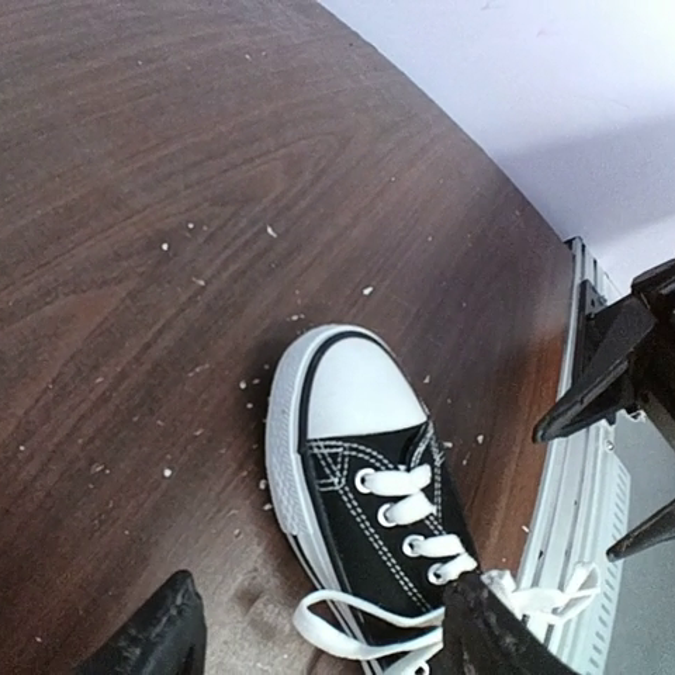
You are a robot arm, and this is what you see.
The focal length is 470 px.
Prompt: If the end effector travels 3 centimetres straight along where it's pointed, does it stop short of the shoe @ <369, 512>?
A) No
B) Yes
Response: B) Yes

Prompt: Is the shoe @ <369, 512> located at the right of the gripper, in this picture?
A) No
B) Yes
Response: B) Yes

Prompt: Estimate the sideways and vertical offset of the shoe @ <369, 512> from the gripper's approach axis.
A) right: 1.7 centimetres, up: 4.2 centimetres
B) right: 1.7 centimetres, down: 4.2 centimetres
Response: B) right: 1.7 centimetres, down: 4.2 centimetres

